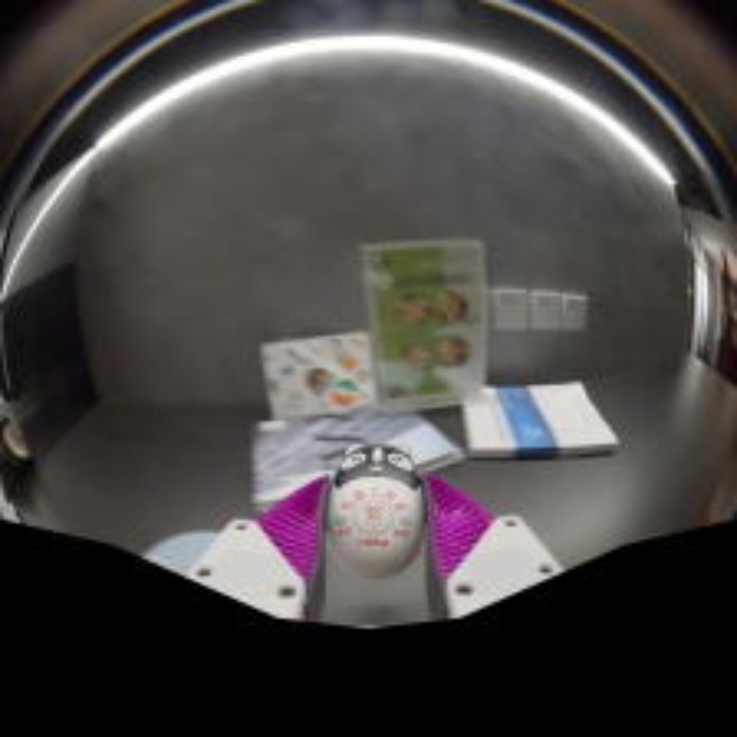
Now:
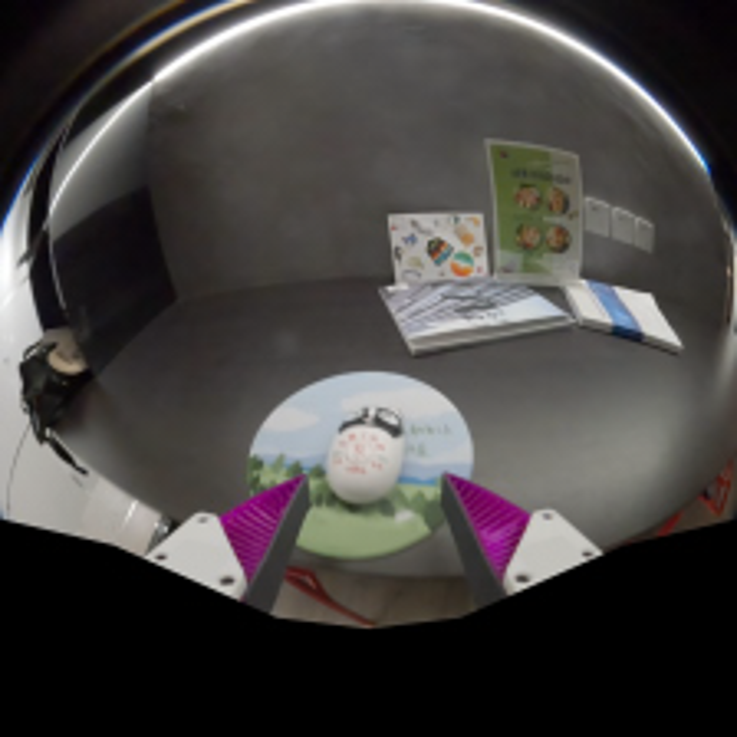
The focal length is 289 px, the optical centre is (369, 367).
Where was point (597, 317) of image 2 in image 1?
[495, 444]
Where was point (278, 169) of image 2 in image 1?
[169, 287]
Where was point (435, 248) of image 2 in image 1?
[315, 377]
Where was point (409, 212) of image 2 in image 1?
[286, 339]
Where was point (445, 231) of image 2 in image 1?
[325, 359]
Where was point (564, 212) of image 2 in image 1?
[461, 318]
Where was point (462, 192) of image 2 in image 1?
[344, 310]
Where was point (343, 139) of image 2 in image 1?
[226, 256]
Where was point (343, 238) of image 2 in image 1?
[229, 365]
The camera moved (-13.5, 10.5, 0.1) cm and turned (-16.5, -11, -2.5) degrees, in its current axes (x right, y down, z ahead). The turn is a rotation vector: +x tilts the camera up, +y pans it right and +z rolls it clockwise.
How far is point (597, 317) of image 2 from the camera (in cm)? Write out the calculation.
Match in image 1: (495, 444)
Lens distortion: too large to triangulate
Depth by eye ~ 38.4 cm
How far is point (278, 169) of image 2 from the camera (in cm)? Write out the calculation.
Match in image 1: (169, 287)
Lens distortion: too large to triangulate
Depth by eye ~ 52.7 cm
